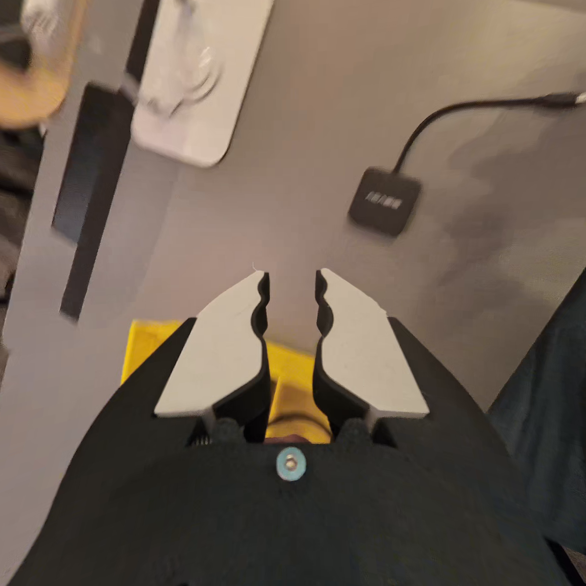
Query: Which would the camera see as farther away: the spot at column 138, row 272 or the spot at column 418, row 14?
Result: spot at column 138, row 272
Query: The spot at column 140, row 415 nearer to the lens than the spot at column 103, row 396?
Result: Yes
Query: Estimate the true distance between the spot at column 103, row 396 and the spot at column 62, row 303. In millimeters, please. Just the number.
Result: 181
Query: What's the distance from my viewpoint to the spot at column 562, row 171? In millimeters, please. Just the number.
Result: 228
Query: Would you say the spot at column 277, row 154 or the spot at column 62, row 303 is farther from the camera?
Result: spot at column 62, row 303
